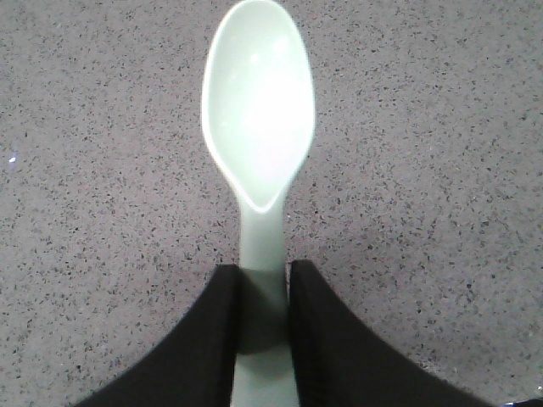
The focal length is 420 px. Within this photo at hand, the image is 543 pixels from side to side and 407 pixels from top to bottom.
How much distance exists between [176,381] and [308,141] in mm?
75

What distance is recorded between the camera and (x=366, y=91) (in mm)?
311

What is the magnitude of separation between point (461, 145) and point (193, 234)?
0.628 feet

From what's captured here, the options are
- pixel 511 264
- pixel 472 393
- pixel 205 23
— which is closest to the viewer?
pixel 472 393

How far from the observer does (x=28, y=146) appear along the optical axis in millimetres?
322

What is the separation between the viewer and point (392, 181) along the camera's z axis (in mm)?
284

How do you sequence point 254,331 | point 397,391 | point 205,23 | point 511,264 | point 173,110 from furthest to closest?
1. point 205,23
2. point 173,110
3. point 511,264
4. point 254,331
5. point 397,391

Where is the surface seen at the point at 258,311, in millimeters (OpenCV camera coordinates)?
(-1, 32, 108)

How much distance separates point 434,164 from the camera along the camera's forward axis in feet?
0.936

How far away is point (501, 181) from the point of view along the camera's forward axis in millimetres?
276

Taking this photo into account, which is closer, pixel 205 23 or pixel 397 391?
pixel 397 391

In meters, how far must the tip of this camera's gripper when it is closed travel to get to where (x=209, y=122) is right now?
0.051

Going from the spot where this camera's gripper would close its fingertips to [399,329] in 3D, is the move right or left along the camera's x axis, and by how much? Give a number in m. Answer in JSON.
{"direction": "right", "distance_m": 0.080}

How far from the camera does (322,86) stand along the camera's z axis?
1.036 feet

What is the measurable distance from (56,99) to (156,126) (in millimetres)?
89

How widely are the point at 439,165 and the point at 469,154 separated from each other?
2.1cm

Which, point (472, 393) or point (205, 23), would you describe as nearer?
point (472, 393)

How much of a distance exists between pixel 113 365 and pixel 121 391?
0.728 feet

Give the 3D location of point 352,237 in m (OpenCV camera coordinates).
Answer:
(0.058, 0.033, 0.272)

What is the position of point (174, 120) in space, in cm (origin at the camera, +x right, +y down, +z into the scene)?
(-6.6, -5.0, 31.8)

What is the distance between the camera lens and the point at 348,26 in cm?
33.5

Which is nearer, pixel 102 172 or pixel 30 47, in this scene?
pixel 102 172

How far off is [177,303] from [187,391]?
0.704 ft

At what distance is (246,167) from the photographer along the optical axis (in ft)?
0.398

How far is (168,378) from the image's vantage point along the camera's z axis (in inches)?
2.61

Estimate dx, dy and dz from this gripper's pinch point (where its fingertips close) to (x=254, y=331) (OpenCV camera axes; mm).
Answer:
(-2, 7, -13)

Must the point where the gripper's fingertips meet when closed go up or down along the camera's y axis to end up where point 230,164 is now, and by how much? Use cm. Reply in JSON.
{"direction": "up", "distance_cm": 3.7}
